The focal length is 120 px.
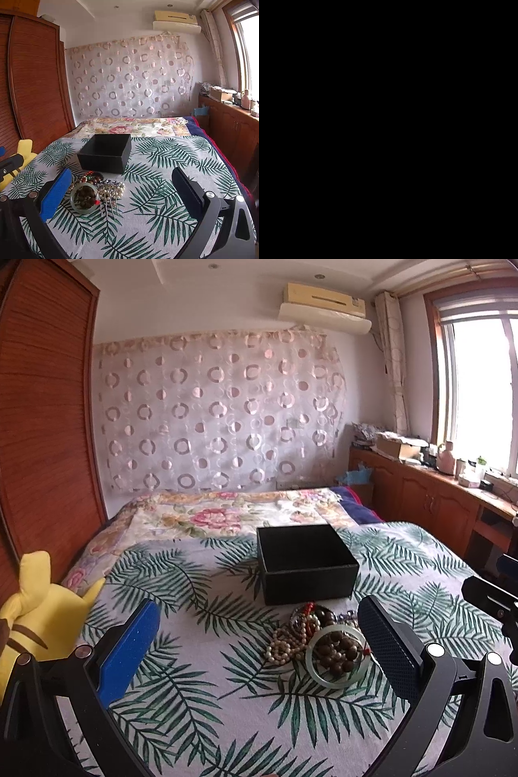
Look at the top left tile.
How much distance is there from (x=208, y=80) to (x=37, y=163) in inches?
101.95

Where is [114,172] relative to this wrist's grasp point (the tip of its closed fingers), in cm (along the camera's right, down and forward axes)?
(-3.3, 7.1, 17.6)

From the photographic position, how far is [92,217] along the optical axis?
18.5 cm

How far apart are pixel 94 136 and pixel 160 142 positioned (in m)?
0.23

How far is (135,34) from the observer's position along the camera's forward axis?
67.26 inches

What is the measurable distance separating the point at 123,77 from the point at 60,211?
2.14 metres

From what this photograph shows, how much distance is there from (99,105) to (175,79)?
147.4cm

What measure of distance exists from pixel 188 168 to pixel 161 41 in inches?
86.48

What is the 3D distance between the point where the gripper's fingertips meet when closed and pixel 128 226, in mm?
137

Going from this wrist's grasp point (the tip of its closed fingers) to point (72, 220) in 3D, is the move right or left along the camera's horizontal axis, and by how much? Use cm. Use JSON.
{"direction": "left", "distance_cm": 10.4}

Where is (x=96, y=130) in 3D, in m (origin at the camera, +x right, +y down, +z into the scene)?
(-0.357, 0.011, 1.317)

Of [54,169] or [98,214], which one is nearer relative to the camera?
[98,214]

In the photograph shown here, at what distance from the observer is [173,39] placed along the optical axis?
5.390 feet

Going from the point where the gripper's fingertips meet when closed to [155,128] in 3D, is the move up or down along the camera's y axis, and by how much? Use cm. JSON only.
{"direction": "up", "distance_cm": 5.6}

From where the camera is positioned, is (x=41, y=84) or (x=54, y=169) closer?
(x=54, y=169)

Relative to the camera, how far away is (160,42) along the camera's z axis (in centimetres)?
170.6

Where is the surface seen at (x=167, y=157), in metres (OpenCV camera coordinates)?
(0.114, 0.083, 0.352)

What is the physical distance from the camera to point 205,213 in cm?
4.6

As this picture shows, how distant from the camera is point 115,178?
29.1 centimetres

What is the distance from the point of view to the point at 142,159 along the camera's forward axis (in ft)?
1.17

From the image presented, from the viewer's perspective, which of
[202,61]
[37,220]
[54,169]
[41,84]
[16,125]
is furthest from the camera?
[202,61]

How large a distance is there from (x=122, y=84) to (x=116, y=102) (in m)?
0.35

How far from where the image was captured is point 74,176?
300 millimetres

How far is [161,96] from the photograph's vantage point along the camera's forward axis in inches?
82.19

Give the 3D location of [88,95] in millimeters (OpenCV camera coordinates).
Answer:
(-771, -649, 2202)

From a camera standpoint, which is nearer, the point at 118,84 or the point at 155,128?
the point at 155,128

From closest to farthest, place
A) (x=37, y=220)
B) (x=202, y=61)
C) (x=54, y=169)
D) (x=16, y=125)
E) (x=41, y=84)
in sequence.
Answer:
(x=37, y=220)
(x=54, y=169)
(x=16, y=125)
(x=41, y=84)
(x=202, y=61)
